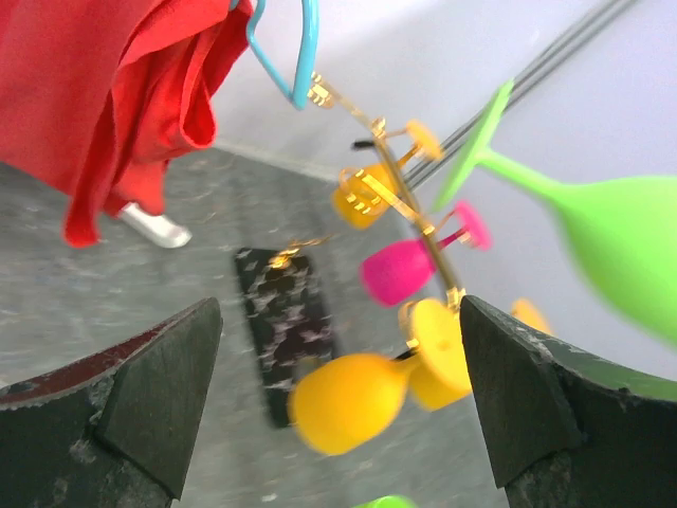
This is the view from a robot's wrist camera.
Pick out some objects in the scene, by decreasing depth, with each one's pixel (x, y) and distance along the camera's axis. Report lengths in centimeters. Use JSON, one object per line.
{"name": "black smartphone", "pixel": [289, 321], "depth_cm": 60.0}
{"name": "pink plastic goblet", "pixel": [397, 271], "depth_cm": 55.9}
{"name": "white plastic object", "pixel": [160, 230], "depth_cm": 54.2}
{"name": "gold metal rack", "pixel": [322, 93], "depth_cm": 45.1}
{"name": "yellow plastic goblet", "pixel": [346, 402], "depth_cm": 35.5}
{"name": "red cloth", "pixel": [97, 97], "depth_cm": 29.7}
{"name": "yellow plastic goblet", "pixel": [441, 379], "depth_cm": 29.4}
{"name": "light blue hanger", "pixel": [306, 59], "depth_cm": 24.6}
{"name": "green plastic goblet", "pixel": [621, 233], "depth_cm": 19.4}

